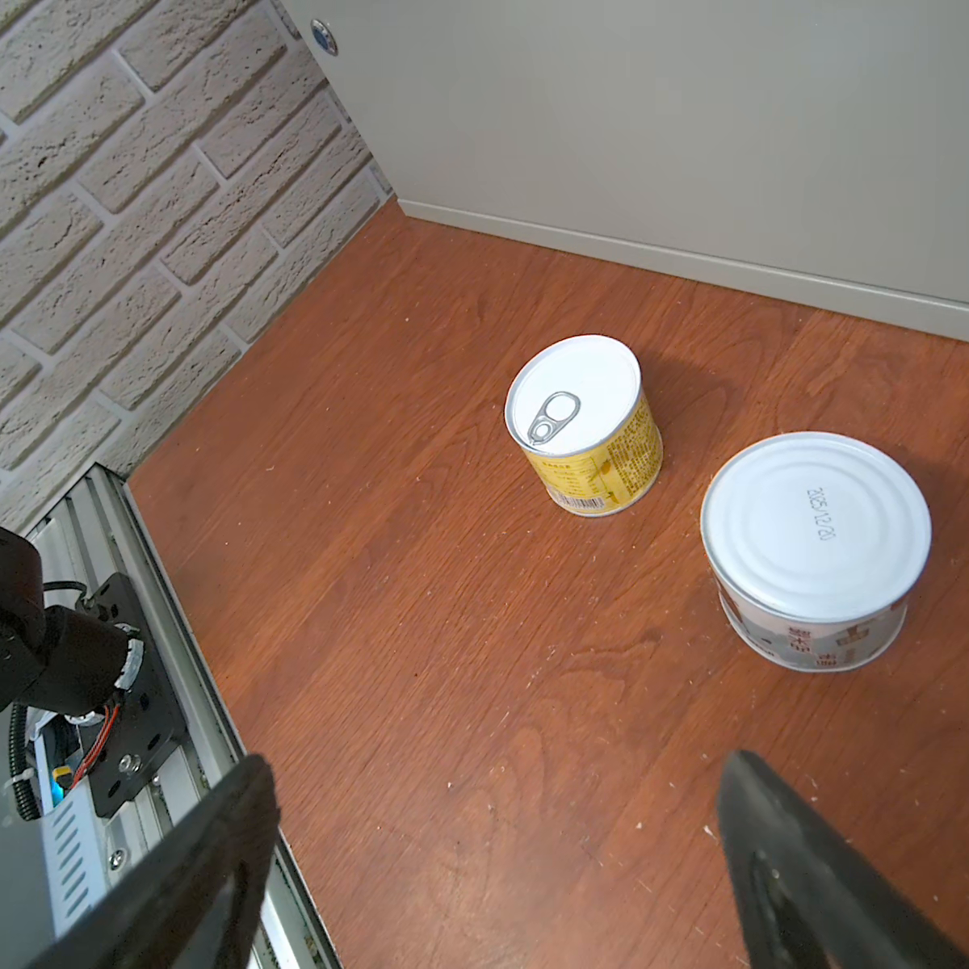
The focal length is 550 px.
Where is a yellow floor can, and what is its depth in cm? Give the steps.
Pixel: (581, 429)
Edges: (556, 342), (609, 514)
Size in pixels = sqrt((609 - 556)^2 + (514 - 342)^2) = 180 px
Physical size: about 9.6 cm
Distance = focal length * physical size / size in pixels = 550 * 9.6 / 180 = 29.3 cm
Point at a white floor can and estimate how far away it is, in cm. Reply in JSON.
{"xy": [811, 546], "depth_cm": 20.2}
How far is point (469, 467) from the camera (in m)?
0.38
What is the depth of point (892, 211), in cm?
25.3
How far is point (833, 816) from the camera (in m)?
0.21
